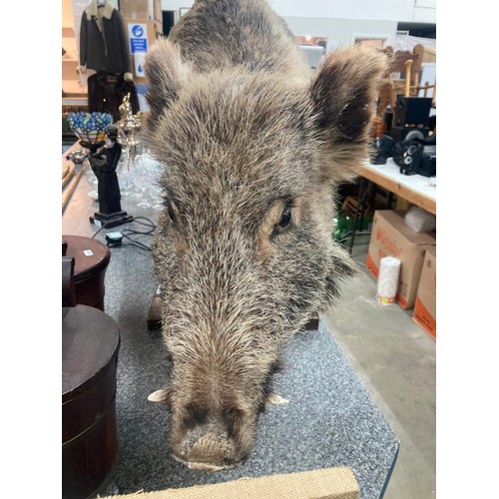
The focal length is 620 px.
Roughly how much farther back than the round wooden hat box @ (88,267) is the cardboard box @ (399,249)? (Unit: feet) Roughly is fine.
4 feet
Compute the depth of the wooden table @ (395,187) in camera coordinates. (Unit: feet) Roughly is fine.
9 feet
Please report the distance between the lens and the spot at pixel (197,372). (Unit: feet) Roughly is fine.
4 feet
